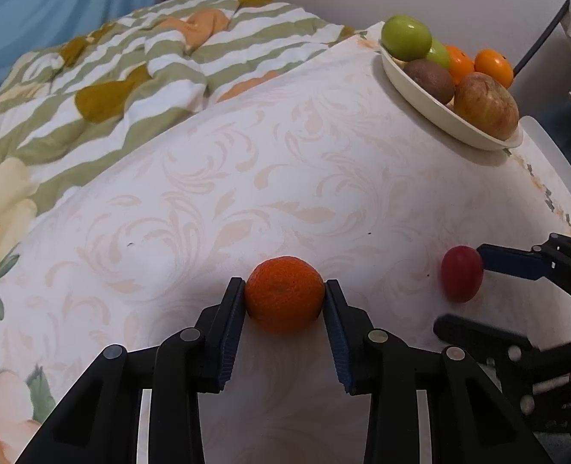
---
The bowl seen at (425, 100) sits 0.18 m from the camera.
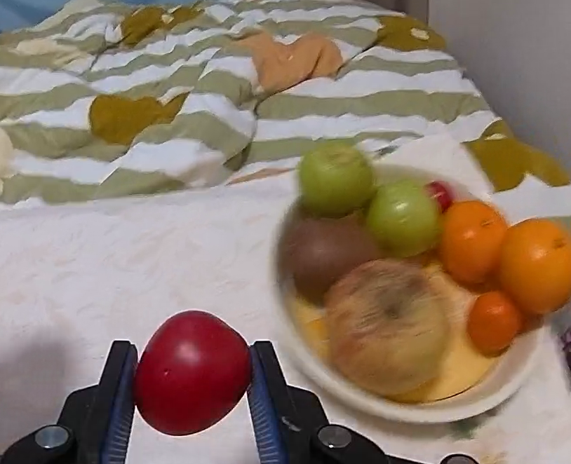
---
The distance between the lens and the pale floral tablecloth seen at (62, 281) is 0.29 m.
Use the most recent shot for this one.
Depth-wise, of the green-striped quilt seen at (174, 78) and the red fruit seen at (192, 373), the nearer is the red fruit.
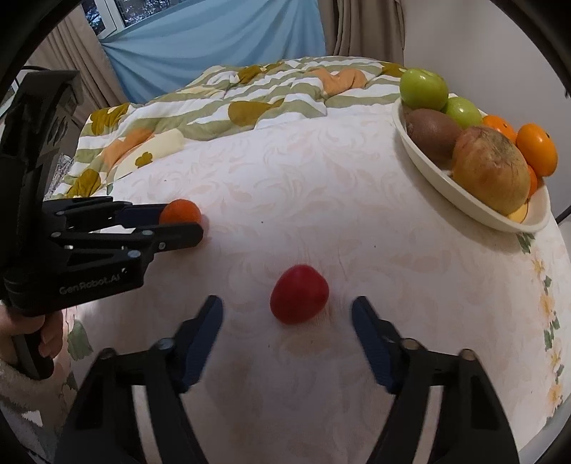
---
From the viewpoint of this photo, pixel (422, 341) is 0.11 m away.
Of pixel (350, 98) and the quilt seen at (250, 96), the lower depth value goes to pixel (350, 98).
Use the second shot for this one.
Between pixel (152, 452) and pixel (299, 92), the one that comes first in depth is pixel (152, 452).
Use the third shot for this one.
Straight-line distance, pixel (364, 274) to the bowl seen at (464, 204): 0.09 m.
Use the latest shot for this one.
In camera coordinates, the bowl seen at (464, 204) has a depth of 0.12 m.
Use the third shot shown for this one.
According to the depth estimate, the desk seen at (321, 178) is 0.18 m from the camera.
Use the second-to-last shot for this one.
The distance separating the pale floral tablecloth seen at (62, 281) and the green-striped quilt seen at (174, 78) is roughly 0.62 m.
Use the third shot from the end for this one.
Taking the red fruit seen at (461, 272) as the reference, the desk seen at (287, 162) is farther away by 0.04 m.
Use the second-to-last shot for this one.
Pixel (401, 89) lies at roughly 0.79 m from the camera.
